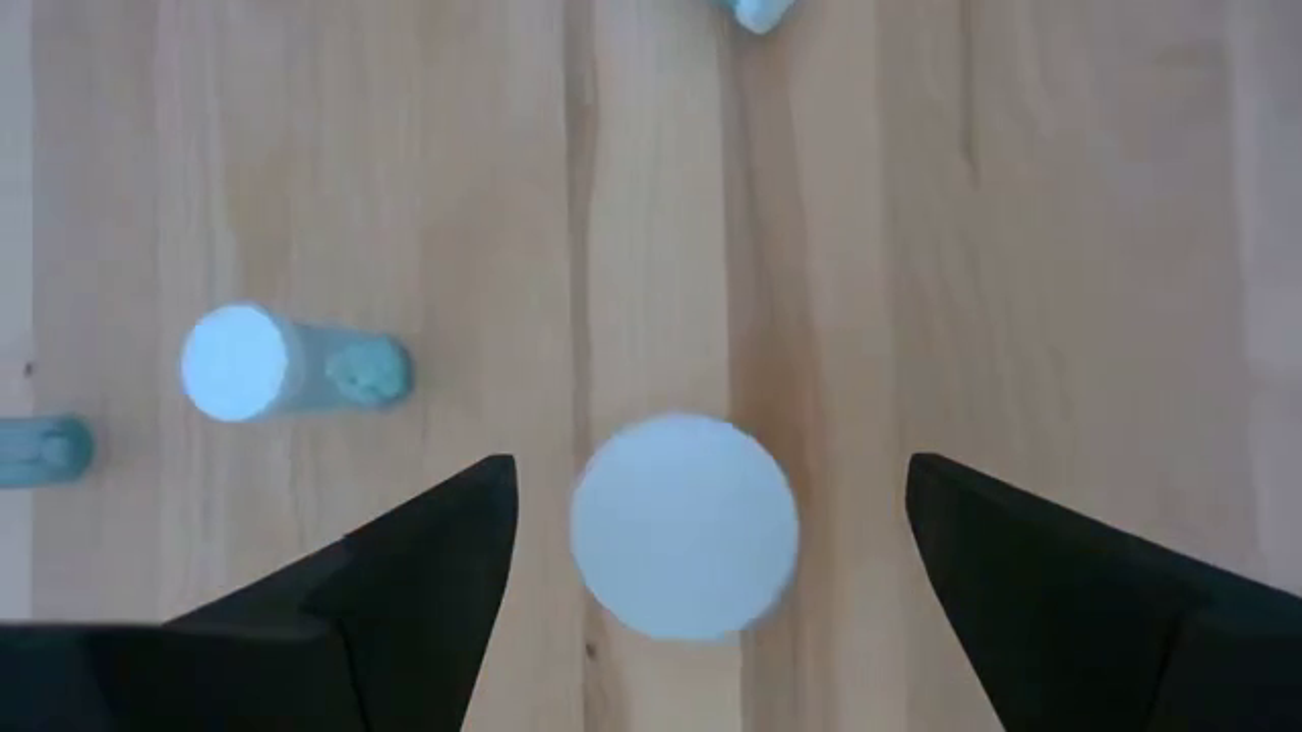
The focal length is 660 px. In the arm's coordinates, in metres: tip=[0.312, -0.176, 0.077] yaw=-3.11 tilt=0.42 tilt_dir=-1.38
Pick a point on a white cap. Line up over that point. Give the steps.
White cap: at (684, 525)
Going straight down, the gripper lands at: (716, 474)
Gap right in the image: about -0.006 m
Gap up in the image: about -0.010 m
Image right, in the arm's axes = (cos(yaw), sin(yaw)) = (cos(-3.11), sin(-3.11)) = (-1.000, -0.032)
Image up, in the arm's axes = (-sin(yaw), cos(yaw)) = (0.032, -1.000)
Move = gap right * image right + gap up * image up = -0.006 * (-1.000, -0.032) + (-0.010) * (0.032, -1.000) = (0.006, 0.010) m
New position = tip + move = (0.312, -0.176) + (0.006, 0.010) = (0.318, -0.166) m
Distance to move = sqrt(0.006^2 + 0.010^2) = 0.012 m
Lined up before the move (within 0.02 m)? 0.012 < 0.02, so yes
